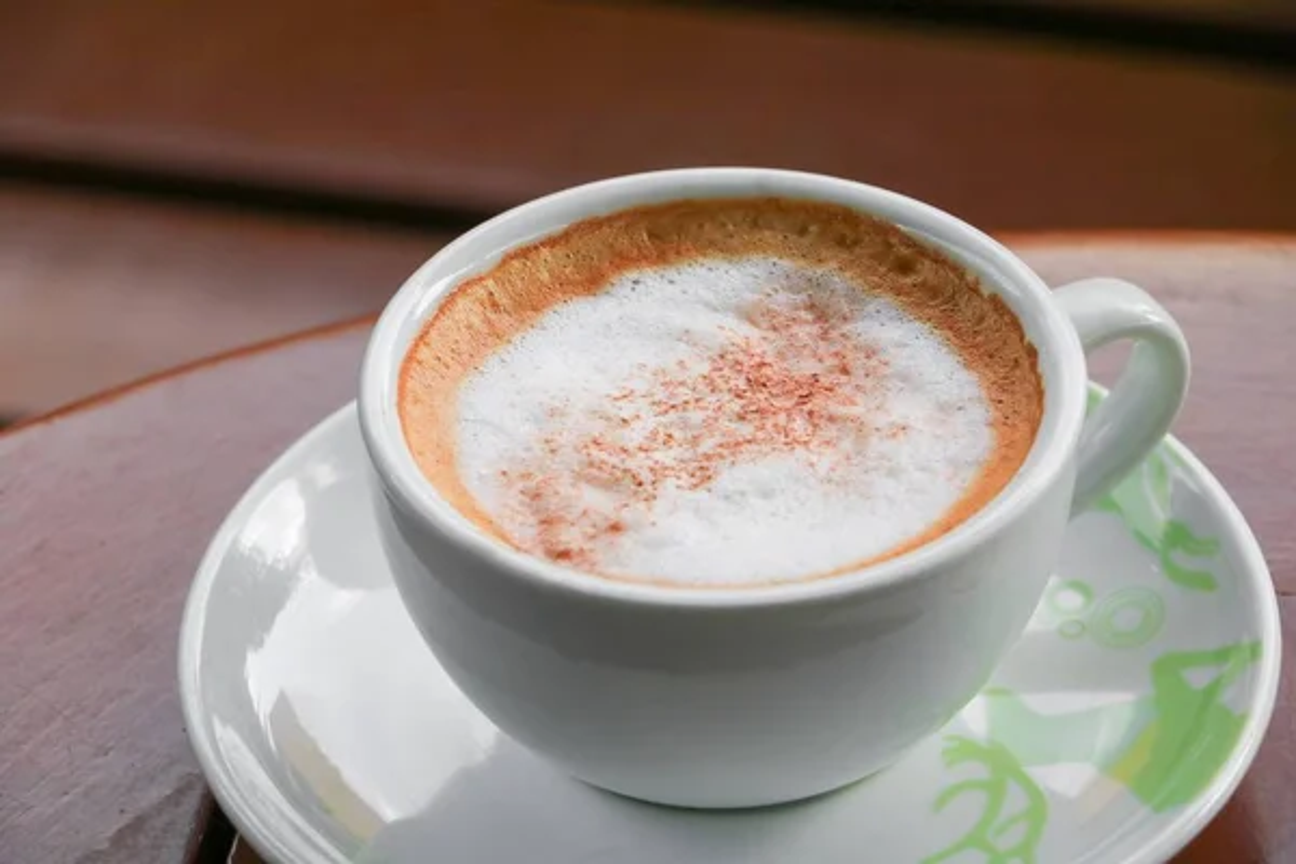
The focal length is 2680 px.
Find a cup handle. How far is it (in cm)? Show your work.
Location: (1135, 385)
Edge pixels: (1104, 493), (1128, 284)
Size in pixels = sqrt((1128 - 1104)**2 + (493 - 284)**2) = 210 px
Physical size ~ 3.0 cm
Depth = focal length * physical size / size in pixels = 2680 * 3.0 / 210 = 38.3 cm
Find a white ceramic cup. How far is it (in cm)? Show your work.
Location: (761, 642)
Edge pixels: (437, 649), (1169, 422)
Size in pixels = sqrt((1169 - 437)**2 + (649 - 422)**2) = 766 px
Physical size ~ 9.8 cm
Depth = focal length * physical size / size in pixels = 2680 * 9.8 / 766 = 34.3 cm
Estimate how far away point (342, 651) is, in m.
0.393
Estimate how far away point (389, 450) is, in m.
0.355
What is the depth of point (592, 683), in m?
0.340
